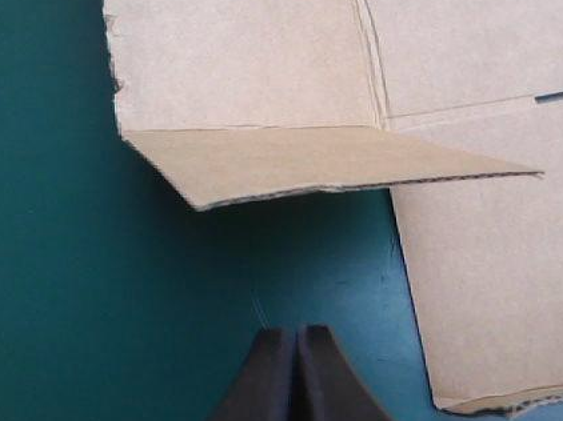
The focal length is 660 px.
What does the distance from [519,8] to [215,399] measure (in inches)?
7.28

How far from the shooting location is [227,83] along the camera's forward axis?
0.816 ft

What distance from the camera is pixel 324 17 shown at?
257 millimetres

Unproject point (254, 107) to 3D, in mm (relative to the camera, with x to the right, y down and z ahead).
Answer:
(-10, -39, 248)

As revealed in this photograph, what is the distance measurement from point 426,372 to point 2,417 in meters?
0.149

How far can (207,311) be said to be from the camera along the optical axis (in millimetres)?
238

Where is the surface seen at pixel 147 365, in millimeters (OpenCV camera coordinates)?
(-47, 55, 236)

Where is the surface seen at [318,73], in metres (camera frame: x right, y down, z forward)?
(0.014, -0.053, 0.252)

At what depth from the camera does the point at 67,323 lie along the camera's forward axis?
0.790 feet

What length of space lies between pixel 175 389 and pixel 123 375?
0.019m

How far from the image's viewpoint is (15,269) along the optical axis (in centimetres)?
24.6

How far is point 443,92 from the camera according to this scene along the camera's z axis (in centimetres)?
24.8

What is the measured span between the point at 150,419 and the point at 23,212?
0.090 m

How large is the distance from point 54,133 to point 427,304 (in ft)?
0.507

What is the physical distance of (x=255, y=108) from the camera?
0.813 feet

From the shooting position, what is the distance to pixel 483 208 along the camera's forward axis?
0.781 feet

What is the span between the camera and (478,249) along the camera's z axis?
0.235 metres

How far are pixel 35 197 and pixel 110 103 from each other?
46 millimetres
